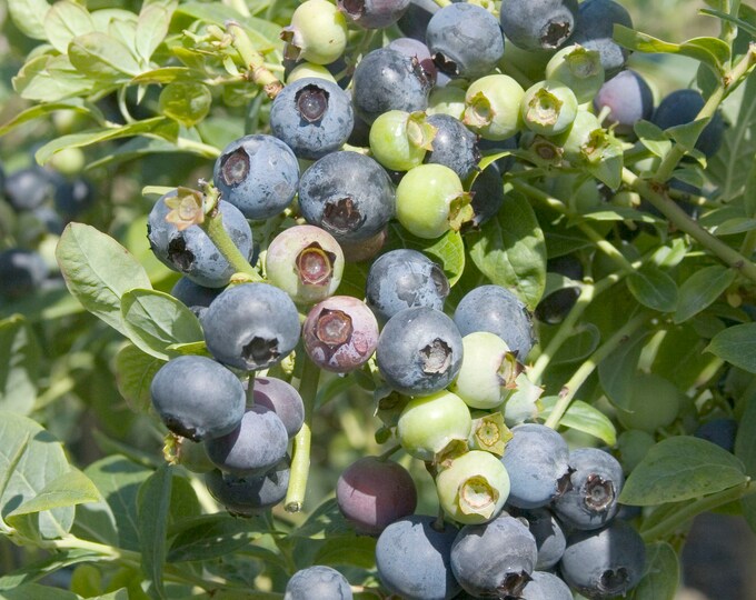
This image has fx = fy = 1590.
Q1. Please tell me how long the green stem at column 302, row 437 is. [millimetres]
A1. 25

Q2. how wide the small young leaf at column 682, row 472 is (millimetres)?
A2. 11

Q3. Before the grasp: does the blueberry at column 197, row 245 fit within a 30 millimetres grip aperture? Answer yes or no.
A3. yes

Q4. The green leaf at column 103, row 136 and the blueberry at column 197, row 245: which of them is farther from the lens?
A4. green leaf

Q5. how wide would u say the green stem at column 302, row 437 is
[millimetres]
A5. 3

